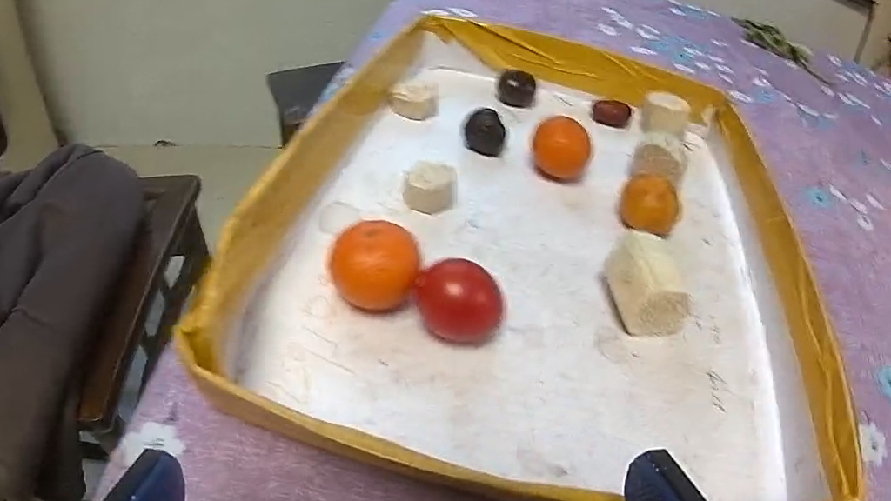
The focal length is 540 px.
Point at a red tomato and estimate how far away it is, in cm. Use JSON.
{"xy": [458, 299], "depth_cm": 18.0}
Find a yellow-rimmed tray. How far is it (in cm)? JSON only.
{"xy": [837, 386], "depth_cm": 14.4}
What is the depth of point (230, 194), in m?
1.487
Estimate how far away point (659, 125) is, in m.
0.306
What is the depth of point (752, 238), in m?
0.245
